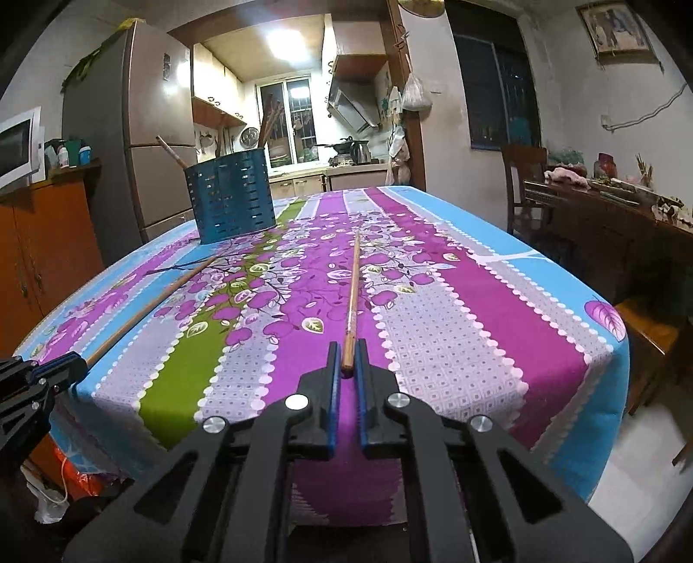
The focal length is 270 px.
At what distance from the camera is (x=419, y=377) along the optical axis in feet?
0.382

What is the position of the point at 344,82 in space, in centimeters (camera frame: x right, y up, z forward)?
(-3.3, 185.7, 189.0)

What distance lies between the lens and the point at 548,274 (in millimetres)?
184

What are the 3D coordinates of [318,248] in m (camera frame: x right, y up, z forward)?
(-0.034, 0.044, 0.302)

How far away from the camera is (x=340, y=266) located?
0.245 m

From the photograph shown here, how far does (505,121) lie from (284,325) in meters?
2.156

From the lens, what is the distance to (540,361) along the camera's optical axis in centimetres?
10.6

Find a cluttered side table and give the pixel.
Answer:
(607, 208)

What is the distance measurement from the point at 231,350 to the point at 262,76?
399.3 centimetres

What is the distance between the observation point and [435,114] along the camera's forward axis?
1318 mm

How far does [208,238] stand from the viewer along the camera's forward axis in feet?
1.358

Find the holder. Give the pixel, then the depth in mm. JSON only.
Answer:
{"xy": [232, 199], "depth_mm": 390}

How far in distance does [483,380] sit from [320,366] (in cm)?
8.1

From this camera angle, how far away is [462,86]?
1.245 m

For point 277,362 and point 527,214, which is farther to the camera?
point 527,214

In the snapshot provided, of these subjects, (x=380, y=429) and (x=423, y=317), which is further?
(x=423, y=317)

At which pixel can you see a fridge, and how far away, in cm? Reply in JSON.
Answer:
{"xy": [147, 130], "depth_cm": 74.2}

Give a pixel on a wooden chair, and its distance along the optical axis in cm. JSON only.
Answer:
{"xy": [525, 156], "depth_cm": 141.4}

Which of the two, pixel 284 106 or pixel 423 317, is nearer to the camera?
pixel 423 317

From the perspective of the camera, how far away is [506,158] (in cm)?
146.0

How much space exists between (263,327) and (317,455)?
0.116 metres
